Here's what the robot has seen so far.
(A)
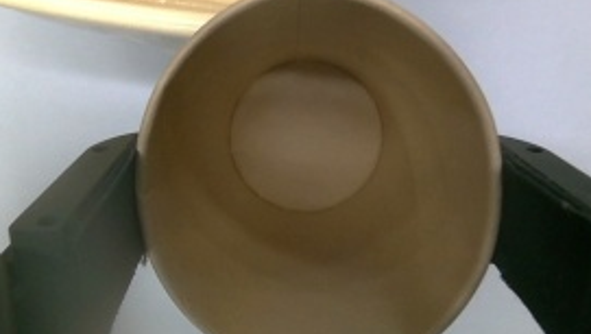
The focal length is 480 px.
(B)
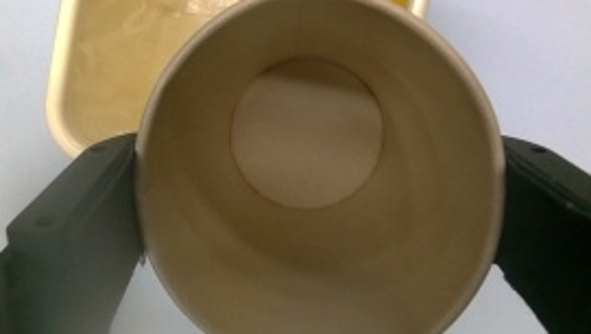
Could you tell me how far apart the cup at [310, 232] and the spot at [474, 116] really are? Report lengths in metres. I'd say 0.083 m.
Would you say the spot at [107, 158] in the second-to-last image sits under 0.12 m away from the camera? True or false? true
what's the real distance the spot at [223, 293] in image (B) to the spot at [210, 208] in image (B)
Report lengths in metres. Around 0.033 m.
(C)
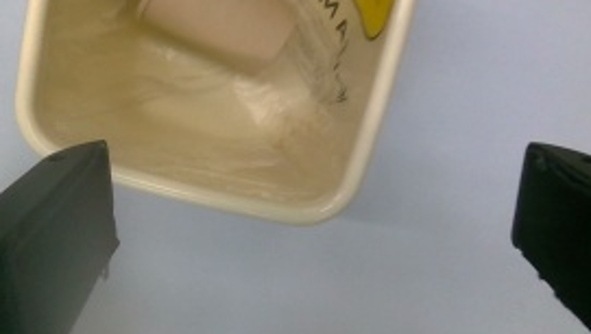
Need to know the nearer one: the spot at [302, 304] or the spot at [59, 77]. Looks like the spot at [59, 77].
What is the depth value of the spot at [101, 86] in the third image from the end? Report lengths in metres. It's about 0.302 m away.
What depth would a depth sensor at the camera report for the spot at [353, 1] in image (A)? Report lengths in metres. 0.083 m or so.
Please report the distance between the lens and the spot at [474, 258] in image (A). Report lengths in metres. The depth is 0.093 m.
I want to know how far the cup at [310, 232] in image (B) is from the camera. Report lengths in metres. The depth is 0.161 m.
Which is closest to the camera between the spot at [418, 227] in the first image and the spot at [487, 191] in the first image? The spot at [487, 191] in the first image is in front.
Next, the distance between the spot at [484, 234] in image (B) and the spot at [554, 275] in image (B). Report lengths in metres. Roughly 0.013 m in a straight line.
